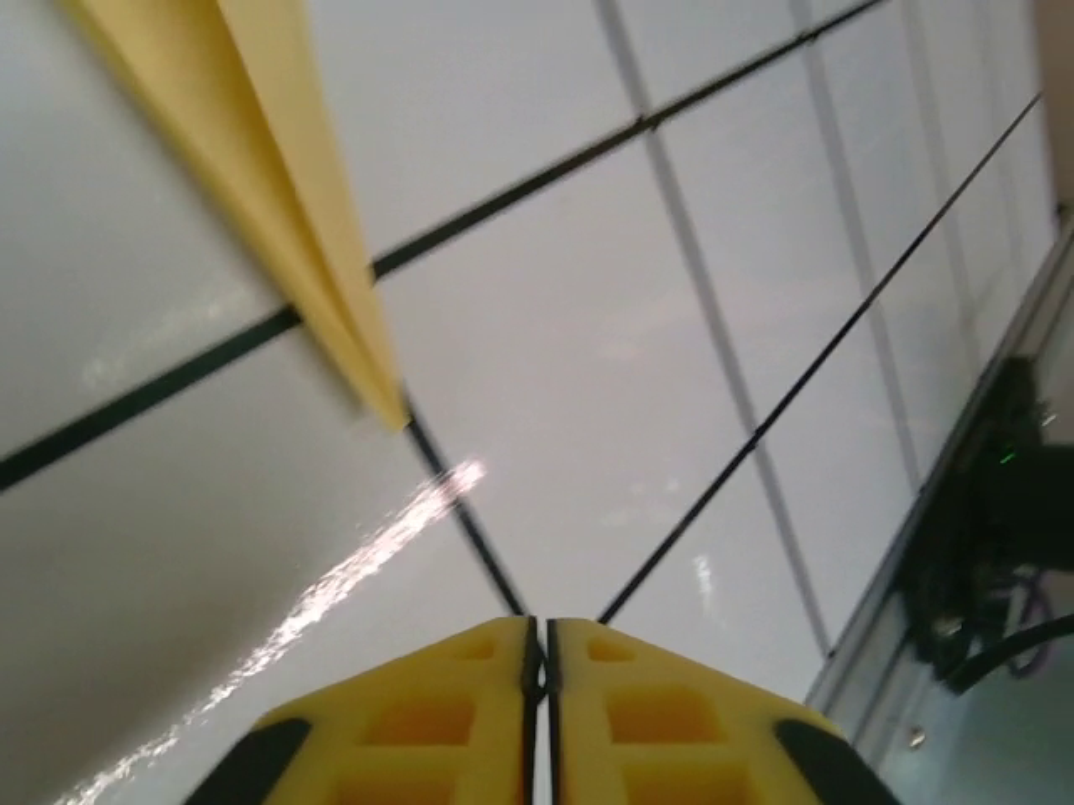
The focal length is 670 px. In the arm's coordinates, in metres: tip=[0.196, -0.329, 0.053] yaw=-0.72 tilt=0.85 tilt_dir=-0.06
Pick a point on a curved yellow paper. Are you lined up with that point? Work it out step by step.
Curved yellow paper: at (232, 93)
Where the gripper would land if lowered vertically: (389, 589)
Offset right in the image ≈ -0.030 m
Offset up in the image ≈ 0.086 m
Image right, in the arm's axes = (cos(yaw), sin(yaw)) = (cos(-0.72), sin(-0.72)) = (0.752, -0.659)
Image up, in the arm's axes = (-sin(yaw), cos(yaw)) = (0.659, 0.752)
Move = offset right × image right + offset up × image up = -0.030 × (0.752, -0.659) + 0.086 × (0.659, 0.752) = (0.034, 0.084) m
Goal = tip + move = (0.196, -0.329) + (0.034, 0.084) = (0.230, -0.245) m
Distance to move = √(0.034² + 0.084²) = 0.091 m
Lined up (within 0.02 m)? 0.091 ≥ 0.02, so no
